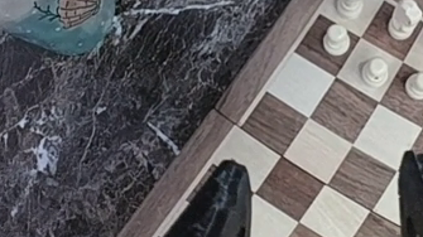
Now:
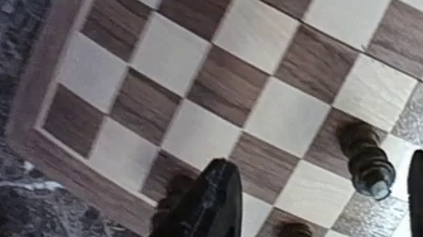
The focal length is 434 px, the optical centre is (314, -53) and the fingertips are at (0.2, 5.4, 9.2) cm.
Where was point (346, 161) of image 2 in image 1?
out of view
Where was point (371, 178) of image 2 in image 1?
out of view
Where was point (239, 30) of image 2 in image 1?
[322, 214]
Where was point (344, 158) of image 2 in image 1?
out of view
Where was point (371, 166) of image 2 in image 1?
out of view
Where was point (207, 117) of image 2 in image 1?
out of view
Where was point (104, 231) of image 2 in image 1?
out of view
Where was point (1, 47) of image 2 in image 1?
[97, 197]
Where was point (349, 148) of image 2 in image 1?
out of view
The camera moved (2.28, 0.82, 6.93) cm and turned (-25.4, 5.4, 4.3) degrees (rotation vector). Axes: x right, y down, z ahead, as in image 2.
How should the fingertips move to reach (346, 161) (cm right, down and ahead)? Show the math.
Match in image 1: out of view, so can't triangulate
Depth ≈ 18.5 cm
Right of the camera ≈ 1.5 cm
Down from the camera ≈ 10.0 cm
From the fingertips = (right, down, depth) - fingertips = (1.5, 10.0, 18.5) - (0.2, 5.4, 9.2) = (1.3, 4.6, 9.3) cm
Would the fingertips close on that exact spot? no
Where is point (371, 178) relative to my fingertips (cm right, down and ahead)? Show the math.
Match in image 1: out of view, so can't triangulate
Depth ≈ 13.5 cm
Right of the camera ≈ 2.0 cm
Down from the camera ≈ 8.0 cm
From the fingertips = (right, down, depth) - fingertips = (2.0, 8.0, 13.5) - (0.2, 5.4, 9.2) = (1.8, 2.6, 4.3) cm
Would the fingertips close on that exact spot? no
